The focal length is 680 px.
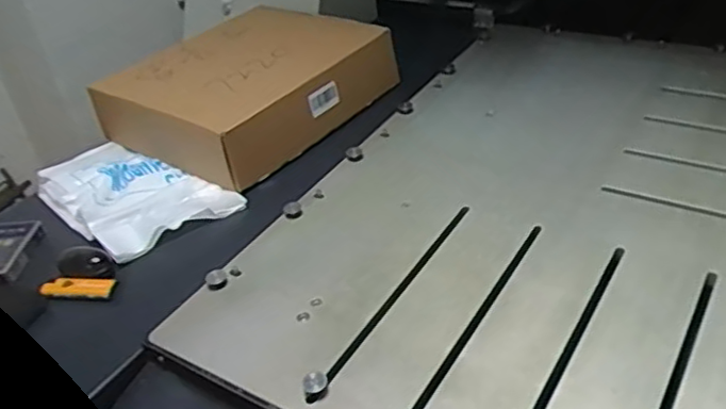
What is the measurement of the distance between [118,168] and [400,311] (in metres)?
0.441

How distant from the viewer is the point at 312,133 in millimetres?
872

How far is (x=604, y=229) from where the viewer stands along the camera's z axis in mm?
653

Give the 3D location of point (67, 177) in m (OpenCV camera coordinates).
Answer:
(-0.367, -0.034, 0.843)

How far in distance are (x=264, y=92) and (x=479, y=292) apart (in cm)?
38.1

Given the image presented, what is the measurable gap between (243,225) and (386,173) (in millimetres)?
173

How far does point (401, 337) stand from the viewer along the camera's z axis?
575mm

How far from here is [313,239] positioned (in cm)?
69.7

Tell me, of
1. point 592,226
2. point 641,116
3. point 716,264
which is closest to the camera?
point 716,264

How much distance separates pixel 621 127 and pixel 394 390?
1.478 ft

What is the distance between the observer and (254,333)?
0.594 meters

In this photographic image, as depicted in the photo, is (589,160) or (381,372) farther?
(589,160)

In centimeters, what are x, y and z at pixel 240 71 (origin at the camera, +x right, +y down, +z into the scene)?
(-15.8, -17.0, 87.2)

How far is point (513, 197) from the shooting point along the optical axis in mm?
711

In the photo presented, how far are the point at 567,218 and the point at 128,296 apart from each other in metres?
0.448

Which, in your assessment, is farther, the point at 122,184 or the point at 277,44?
the point at 277,44

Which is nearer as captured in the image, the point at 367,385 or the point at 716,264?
the point at 367,385

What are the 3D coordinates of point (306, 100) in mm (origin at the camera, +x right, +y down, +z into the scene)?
(-71, -129, 844)

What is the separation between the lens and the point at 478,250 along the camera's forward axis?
25.39 inches

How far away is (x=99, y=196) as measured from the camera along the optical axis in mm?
794

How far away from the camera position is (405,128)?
33.94 inches

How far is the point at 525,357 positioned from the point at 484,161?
29.2cm

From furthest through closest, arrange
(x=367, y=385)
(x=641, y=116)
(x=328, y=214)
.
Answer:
(x=641, y=116) > (x=328, y=214) > (x=367, y=385)
